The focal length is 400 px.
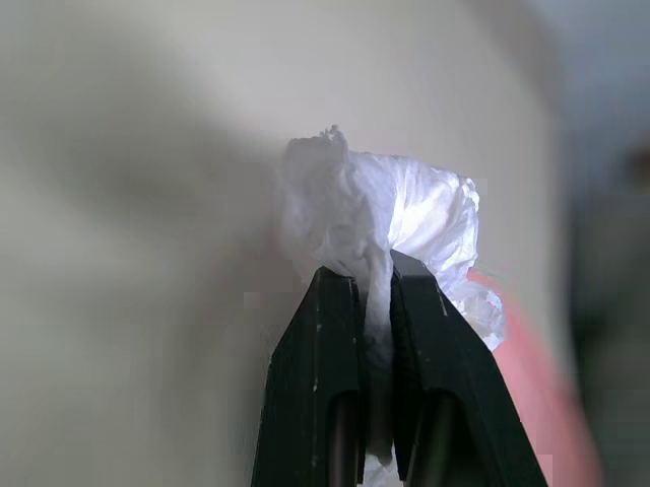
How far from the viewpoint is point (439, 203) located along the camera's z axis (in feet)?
0.359

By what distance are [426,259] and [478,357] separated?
4.9cm

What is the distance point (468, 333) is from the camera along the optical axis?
63 millimetres

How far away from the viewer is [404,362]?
63 mm

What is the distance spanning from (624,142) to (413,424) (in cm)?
113.4

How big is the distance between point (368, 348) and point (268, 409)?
1.9cm

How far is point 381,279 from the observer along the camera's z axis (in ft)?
0.230

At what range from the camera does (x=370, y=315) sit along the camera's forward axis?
6.9cm

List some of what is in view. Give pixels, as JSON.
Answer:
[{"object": "crumpled white tissue", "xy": [391, 218]}]

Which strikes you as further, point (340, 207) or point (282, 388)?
point (340, 207)

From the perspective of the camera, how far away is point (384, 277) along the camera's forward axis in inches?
2.77

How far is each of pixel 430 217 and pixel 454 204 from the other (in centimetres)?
1.2

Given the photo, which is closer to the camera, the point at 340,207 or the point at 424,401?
the point at 424,401

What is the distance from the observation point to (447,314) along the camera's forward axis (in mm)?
65

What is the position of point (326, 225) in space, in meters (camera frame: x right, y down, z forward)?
(0.001, -0.004, 0.082)

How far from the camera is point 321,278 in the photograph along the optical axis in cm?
7.1

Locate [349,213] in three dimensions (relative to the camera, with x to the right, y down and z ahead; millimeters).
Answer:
(6, -6, 78)
